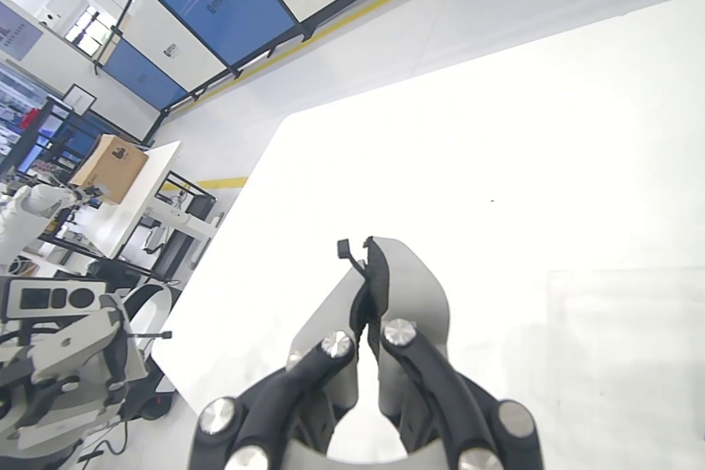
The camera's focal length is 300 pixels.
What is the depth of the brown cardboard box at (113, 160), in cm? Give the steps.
Physical size ~ 30.9 cm
Endpoints: (97, 188), (126, 141)
Size in pixels = sqrt((126 - 97)**2 + (188 - 141)**2) = 55 px
Distance from the camera = focal length * physical size / size in pixels = 300 * 30.9 / 55 = 168.5 cm
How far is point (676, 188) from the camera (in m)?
0.228
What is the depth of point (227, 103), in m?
3.287
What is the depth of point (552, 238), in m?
0.265
